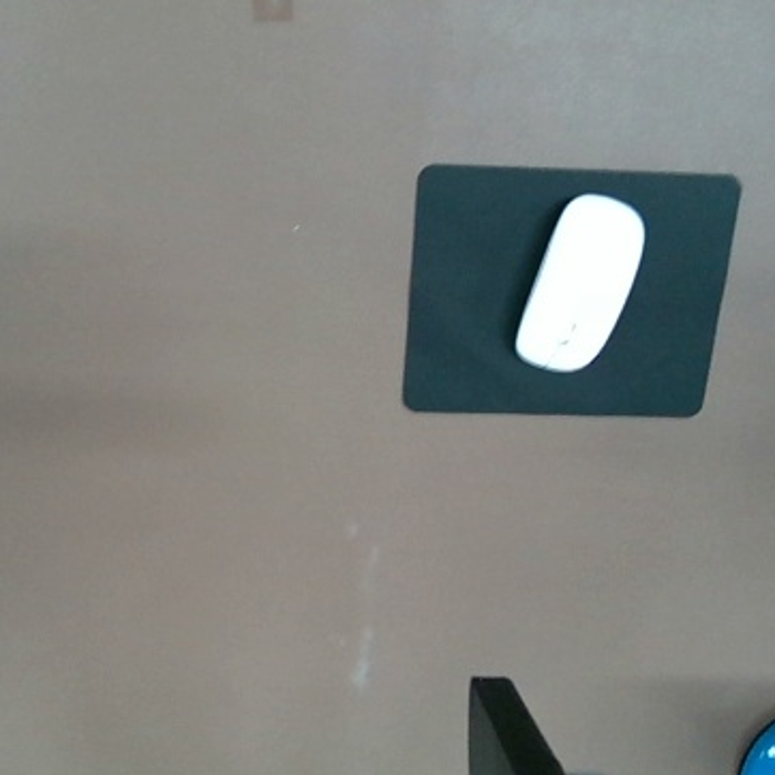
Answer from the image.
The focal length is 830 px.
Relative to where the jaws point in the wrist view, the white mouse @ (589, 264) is 10.4cm up.
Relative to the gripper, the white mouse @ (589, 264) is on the right.
